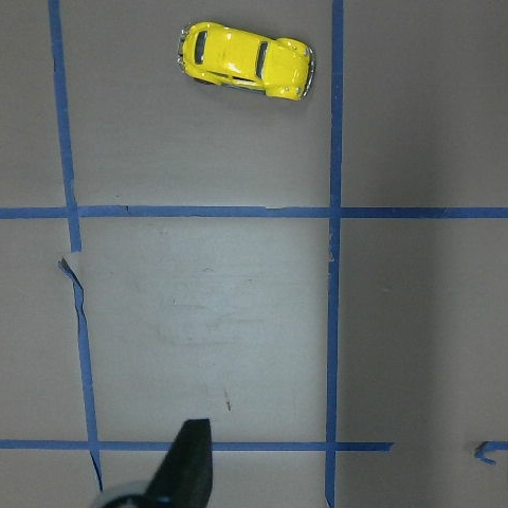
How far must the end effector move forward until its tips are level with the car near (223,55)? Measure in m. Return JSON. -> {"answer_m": 0.263}
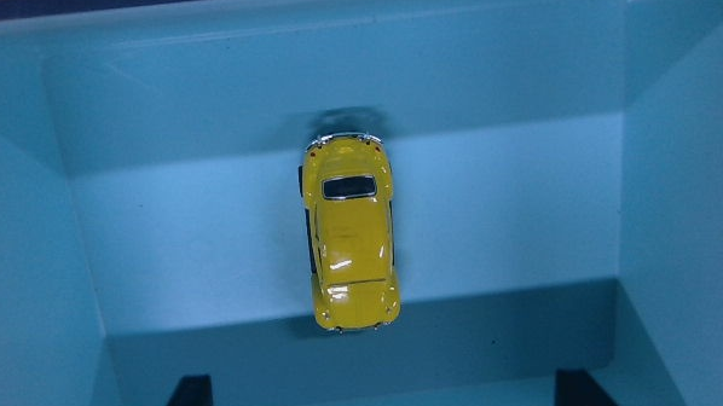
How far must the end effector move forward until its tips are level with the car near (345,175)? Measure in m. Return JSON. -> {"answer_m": 0.114}
